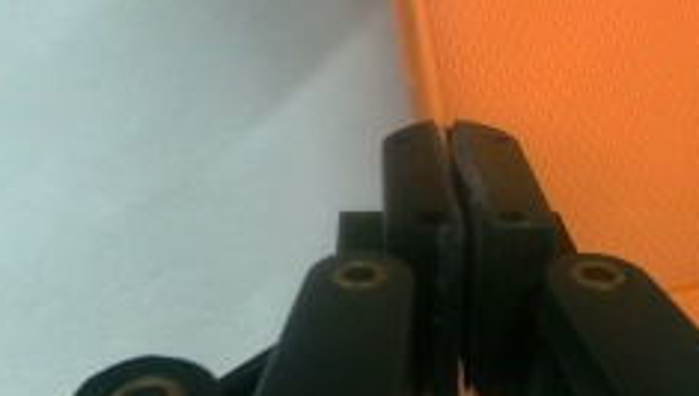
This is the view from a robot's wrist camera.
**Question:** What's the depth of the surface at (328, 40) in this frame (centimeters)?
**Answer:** 15.0

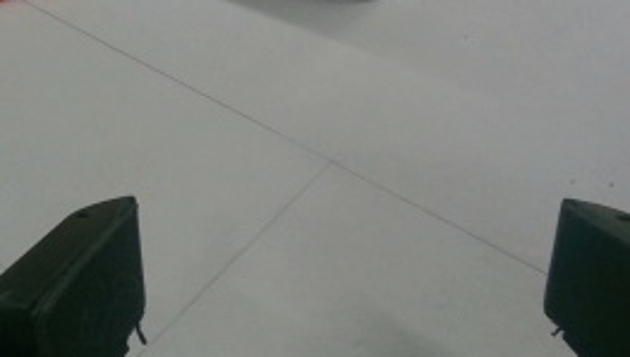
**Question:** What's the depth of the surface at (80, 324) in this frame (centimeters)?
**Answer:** 6.9

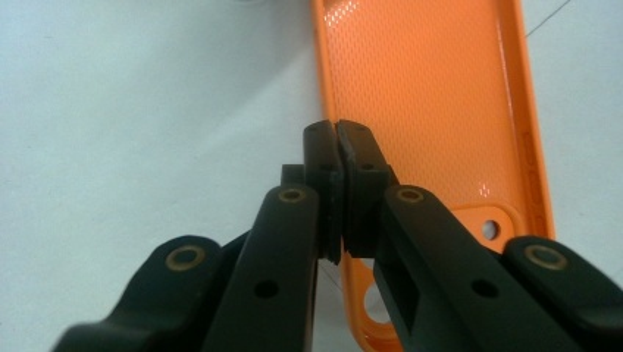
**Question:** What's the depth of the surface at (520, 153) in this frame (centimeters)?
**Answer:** 12.2

